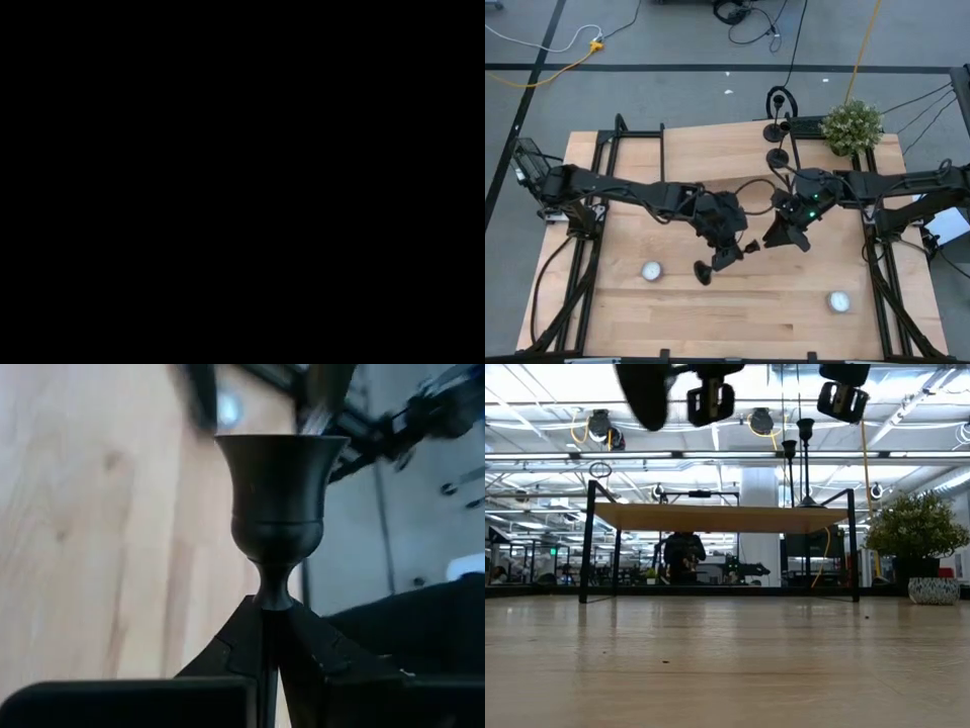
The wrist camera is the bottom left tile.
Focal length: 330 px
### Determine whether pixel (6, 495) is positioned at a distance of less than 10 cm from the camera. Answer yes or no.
no

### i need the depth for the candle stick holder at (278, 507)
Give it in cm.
About 8.3 cm from the camera.

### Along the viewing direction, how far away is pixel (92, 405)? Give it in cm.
It's roughly 32.0 cm from the lens.

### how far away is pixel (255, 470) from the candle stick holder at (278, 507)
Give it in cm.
approx 1.1 cm

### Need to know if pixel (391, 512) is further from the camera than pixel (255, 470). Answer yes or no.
yes

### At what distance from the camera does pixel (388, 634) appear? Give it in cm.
Approximately 82.6 cm.

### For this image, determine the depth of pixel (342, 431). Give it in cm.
Approximately 59.9 cm.

